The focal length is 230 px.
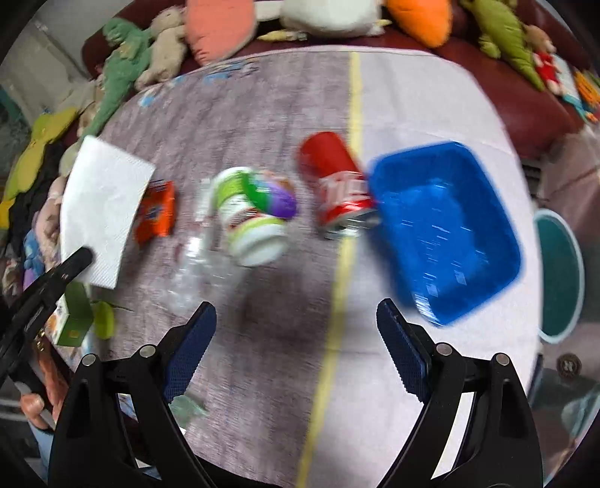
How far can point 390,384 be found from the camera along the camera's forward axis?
16.8cm

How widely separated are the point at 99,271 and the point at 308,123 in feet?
0.995

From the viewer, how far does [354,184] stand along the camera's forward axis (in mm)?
179

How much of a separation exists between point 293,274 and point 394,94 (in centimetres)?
29.5

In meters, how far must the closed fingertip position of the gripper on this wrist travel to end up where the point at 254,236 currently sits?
0.077

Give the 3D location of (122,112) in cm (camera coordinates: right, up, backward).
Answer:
(-47.0, 34.8, -41.2)

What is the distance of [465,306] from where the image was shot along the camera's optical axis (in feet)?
0.445

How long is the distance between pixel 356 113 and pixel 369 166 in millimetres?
89

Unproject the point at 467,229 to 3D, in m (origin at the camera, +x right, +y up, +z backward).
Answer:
(0.180, 0.012, -0.194)

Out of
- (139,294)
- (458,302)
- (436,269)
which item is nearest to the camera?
(458,302)

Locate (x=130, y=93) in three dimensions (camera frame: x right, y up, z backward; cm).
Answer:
(-64.3, 57.4, -57.8)

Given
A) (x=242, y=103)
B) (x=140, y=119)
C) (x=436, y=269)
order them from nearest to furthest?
1. (x=436, y=269)
2. (x=242, y=103)
3. (x=140, y=119)

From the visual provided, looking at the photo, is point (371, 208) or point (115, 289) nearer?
point (371, 208)

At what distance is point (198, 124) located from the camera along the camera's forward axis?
1.070 ft

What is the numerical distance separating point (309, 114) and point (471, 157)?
0.212m

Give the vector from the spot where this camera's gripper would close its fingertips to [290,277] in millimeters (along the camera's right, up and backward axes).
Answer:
(-7, 2, -90)

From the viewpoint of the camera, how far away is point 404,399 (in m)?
0.160

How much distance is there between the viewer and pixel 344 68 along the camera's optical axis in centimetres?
31.0

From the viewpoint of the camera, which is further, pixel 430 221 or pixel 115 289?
pixel 115 289

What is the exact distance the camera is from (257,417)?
17.9 centimetres

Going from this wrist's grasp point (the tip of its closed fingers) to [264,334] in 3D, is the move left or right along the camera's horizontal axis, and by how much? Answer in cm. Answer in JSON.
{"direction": "left", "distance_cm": 3.2}

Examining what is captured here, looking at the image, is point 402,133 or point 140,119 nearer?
point 402,133

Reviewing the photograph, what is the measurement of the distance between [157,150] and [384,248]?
0.386 m

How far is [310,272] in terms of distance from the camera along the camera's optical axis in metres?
0.218

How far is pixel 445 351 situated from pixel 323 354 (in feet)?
0.462

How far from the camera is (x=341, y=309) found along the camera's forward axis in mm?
200

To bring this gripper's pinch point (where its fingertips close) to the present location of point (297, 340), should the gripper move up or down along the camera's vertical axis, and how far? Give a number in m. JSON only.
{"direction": "down", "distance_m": 0.054}
